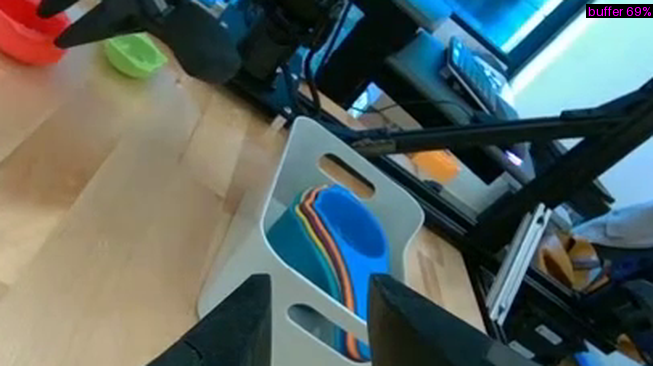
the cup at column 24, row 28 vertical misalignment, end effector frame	up by 4.7 cm
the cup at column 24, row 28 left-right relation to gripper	left
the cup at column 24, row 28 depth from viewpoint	36.0 cm
